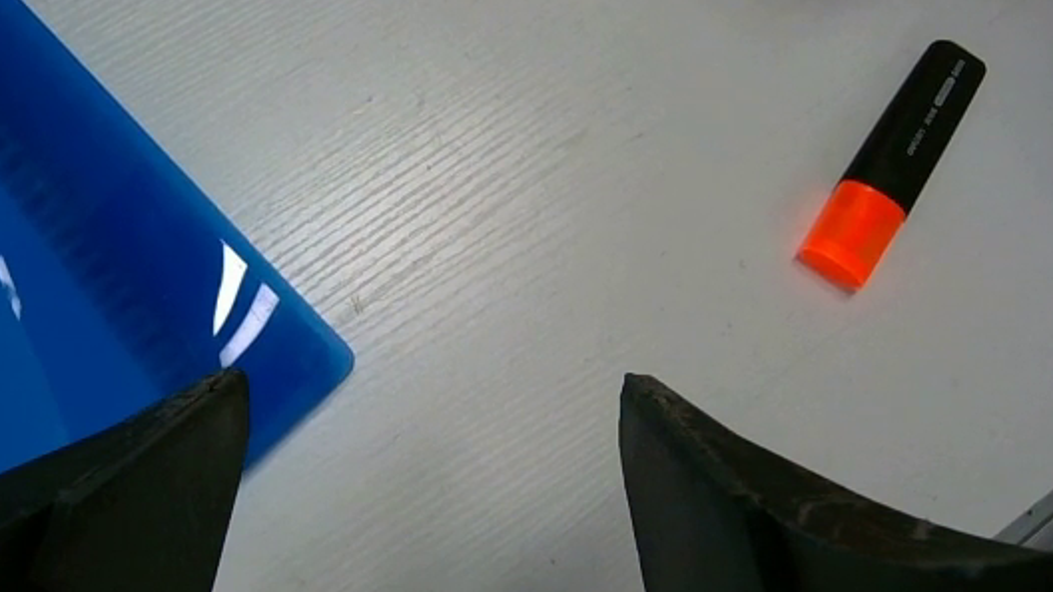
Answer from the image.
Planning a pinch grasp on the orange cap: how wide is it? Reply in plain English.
I'd put it at 2.5 cm.
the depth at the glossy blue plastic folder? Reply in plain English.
Roughly 26.3 cm from the viewpoint.
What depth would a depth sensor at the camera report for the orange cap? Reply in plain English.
It's about 28.1 cm away.
